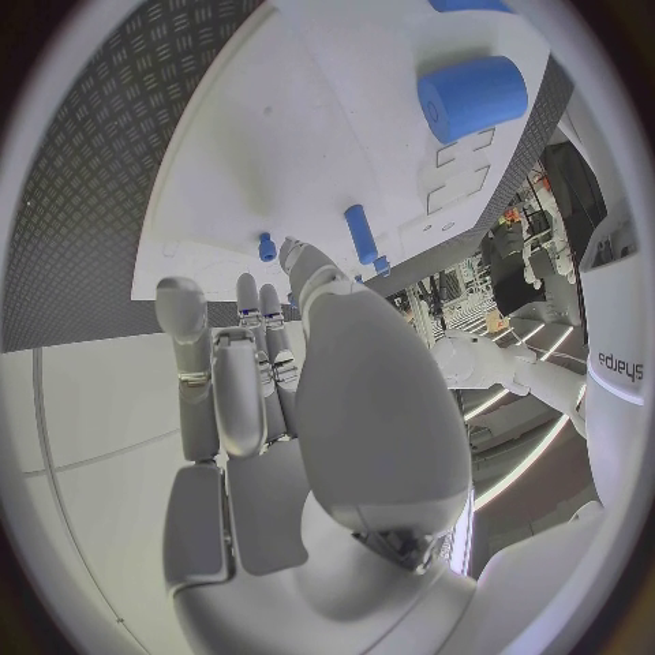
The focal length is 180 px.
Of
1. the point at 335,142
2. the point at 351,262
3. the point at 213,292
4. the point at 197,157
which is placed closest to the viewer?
the point at 197,157

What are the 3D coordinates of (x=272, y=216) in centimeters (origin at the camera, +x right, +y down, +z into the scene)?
(-3.8, -6.8, 12.9)

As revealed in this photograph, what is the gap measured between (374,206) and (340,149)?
0.235 feet

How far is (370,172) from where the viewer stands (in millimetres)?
113

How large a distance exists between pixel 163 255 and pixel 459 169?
264mm

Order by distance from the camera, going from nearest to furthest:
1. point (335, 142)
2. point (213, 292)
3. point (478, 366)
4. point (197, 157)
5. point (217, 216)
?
point (197, 157) < point (335, 142) < point (217, 216) < point (213, 292) < point (478, 366)

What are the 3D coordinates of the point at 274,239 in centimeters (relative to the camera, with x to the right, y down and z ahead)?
(-4.2, -6.3, 15.6)

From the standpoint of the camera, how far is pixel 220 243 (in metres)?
0.13

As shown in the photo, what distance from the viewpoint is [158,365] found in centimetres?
71.7

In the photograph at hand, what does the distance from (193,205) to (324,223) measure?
0.358 ft

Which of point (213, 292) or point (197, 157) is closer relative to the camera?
point (197, 157)

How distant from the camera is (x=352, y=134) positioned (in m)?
0.08

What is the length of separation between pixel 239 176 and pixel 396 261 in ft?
0.99

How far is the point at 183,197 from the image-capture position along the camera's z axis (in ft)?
0.27

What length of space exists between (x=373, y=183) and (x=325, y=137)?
5.7 centimetres

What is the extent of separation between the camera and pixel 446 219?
0.21m

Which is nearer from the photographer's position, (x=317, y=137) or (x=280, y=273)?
(x=317, y=137)

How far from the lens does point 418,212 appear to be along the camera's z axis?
177 mm

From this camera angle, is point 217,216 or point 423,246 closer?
point 217,216

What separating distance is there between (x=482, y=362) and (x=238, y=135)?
52.1 cm

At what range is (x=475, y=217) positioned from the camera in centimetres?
22.4

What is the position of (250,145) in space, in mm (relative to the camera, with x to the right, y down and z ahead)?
(-37, -75, 73)

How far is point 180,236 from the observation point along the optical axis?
106 millimetres
